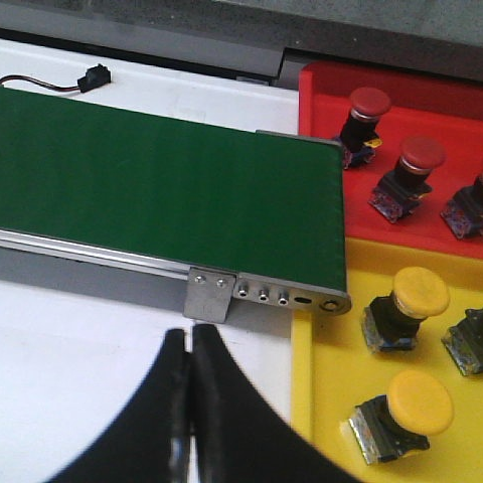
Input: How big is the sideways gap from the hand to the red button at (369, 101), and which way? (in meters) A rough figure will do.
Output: right by 0.16 meters
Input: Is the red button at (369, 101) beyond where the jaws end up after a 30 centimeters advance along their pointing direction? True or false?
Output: true
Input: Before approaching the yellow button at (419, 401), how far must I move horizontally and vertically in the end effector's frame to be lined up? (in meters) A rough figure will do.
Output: right by 0.13 meters; down by 0.12 meters
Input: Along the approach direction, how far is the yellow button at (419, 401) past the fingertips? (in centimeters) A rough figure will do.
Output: 14 centimeters
